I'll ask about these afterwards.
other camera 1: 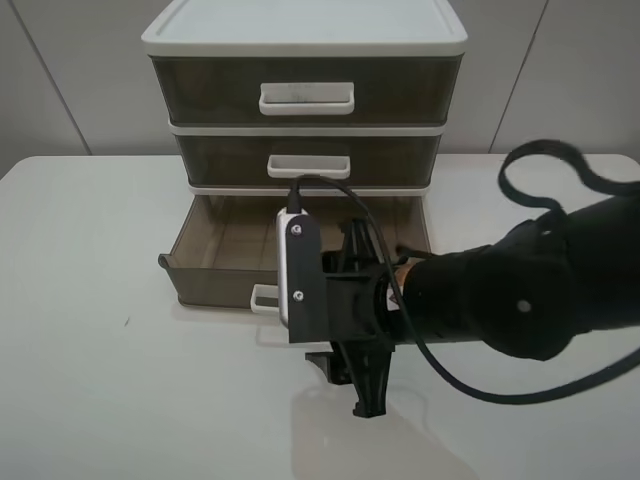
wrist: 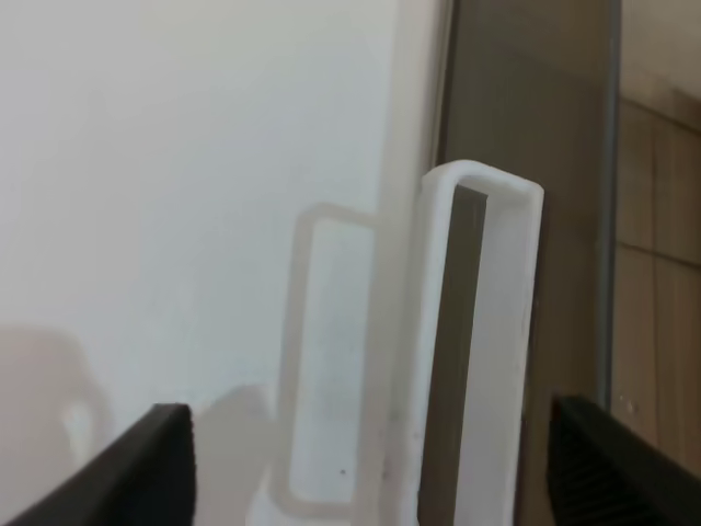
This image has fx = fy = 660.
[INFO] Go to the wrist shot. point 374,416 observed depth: 216 millimeters
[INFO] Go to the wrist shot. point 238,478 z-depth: 191 millimeters
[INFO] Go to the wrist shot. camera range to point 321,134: 217 millimeters
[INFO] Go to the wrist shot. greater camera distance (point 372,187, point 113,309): Point 372,187
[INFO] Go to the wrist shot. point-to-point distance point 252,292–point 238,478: 54 millimeters
